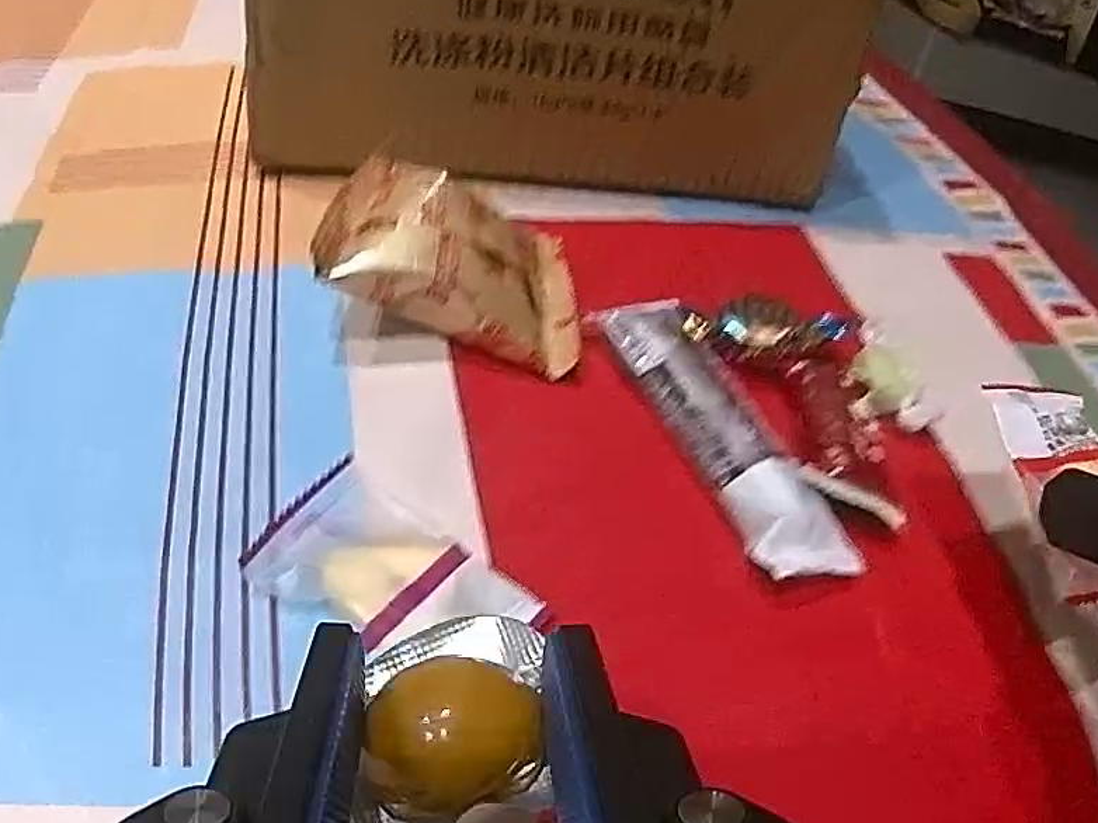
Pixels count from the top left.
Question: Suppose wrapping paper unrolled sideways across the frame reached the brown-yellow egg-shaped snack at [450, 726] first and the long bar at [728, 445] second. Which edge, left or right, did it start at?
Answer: left

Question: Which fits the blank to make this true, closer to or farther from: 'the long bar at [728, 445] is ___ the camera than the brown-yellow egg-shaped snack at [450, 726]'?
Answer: farther from

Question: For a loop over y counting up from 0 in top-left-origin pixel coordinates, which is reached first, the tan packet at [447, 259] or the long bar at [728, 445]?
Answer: the tan packet

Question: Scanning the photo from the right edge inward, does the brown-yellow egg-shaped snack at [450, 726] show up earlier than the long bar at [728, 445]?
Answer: no

